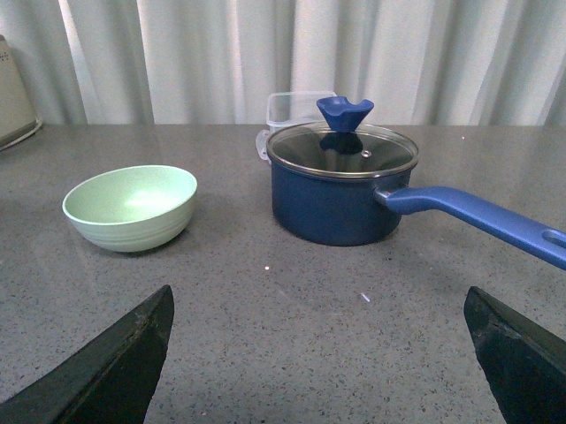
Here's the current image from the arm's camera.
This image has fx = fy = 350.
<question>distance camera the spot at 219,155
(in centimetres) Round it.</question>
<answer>~62 centimetres</answer>
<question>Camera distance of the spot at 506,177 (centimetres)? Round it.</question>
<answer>~55 centimetres</answer>
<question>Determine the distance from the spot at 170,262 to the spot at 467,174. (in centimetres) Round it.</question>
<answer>~47 centimetres</answer>
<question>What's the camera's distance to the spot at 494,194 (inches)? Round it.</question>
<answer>~20 inches</answer>
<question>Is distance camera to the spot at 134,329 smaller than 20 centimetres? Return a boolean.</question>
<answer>True</answer>
